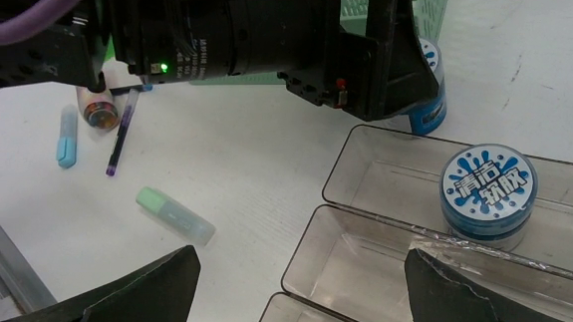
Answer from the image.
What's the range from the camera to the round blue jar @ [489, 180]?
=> 26.9 cm.
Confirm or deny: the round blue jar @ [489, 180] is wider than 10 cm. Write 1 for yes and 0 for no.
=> 0
